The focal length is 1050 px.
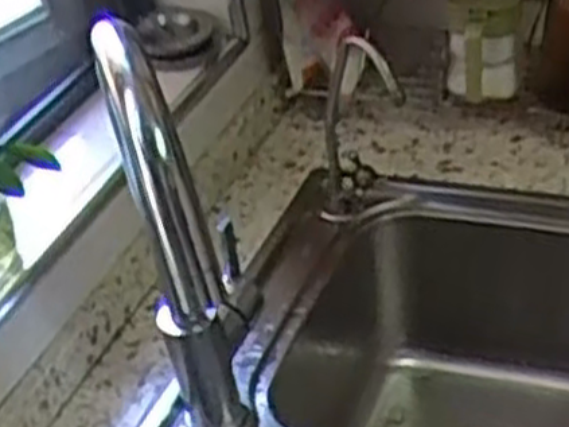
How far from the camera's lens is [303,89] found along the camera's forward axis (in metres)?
1.12

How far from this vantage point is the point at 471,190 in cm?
100.4

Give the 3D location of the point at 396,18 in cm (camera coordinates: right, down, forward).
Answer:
(11.8, -20.7, 111.6)

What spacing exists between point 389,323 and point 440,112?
231 millimetres

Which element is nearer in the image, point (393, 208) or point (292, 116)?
point (393, 208)

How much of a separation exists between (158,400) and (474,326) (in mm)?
367

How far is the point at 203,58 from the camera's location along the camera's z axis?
1044 mm

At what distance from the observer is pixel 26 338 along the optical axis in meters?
0.81

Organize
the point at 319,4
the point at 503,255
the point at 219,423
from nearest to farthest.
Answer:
the point at 219,423
the point at 503,255
the point at 319,4

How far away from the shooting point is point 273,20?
1078 millimetres

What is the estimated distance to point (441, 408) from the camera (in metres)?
1.05

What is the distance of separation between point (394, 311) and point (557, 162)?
0.22 m

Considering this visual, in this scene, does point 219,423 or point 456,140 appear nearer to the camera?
point 219,423

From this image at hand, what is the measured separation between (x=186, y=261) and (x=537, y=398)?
60.5 cm

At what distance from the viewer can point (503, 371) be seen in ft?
3.44

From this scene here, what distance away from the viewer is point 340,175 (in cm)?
101.6

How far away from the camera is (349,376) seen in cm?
108.9

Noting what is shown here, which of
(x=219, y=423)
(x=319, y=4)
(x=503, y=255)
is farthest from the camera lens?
(x=319, y=4)

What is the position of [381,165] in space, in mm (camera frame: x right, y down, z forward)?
(99, -50, 1071)

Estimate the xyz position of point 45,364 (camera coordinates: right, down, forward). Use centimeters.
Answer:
(-18.2, 11.6, 82.8)

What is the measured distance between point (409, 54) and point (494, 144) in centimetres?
14.6

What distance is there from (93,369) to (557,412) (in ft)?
1.49
